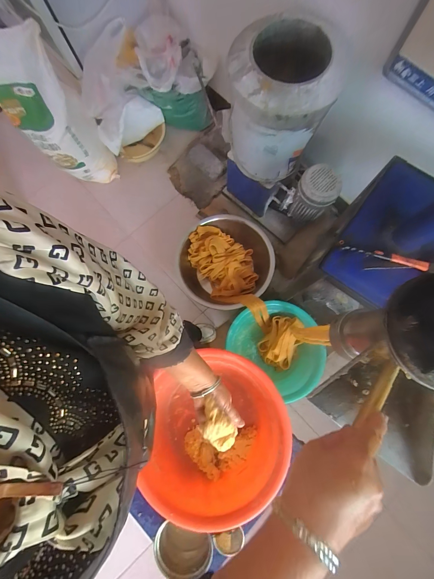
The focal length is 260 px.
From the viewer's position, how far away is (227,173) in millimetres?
1365

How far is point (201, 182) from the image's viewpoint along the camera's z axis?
143.7cm

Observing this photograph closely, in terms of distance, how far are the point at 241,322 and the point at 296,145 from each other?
0.73 m

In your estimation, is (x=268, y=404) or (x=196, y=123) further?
(x=196, y=123)

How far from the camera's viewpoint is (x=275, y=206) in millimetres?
1269

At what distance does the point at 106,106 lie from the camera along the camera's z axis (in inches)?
48.33

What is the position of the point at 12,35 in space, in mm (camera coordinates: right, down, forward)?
(-683, -848, 864)

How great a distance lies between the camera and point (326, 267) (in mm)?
689

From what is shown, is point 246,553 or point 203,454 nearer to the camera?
point 246,553

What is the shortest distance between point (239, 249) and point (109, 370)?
1111mm

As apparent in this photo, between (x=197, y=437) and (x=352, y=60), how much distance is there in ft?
4.39

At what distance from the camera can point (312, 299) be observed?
108.7 centimetres

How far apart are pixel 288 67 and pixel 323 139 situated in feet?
1.26

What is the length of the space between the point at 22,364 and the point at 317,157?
1.37 m

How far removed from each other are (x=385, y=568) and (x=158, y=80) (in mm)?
2435

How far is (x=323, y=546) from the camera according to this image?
212 mm

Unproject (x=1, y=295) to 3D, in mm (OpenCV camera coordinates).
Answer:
(-141, 4, 169)

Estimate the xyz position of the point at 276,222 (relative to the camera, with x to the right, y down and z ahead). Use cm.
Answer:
(30.2, -34.0, 130.8)

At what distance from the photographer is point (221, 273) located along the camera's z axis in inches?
50.58

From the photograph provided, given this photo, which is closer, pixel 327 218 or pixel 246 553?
pixel 246 553

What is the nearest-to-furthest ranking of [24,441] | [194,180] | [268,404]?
[24,441]
[268,404]
[194,180]

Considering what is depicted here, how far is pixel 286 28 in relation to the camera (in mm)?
740

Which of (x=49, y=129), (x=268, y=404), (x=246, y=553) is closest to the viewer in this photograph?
(x=246, y=553)
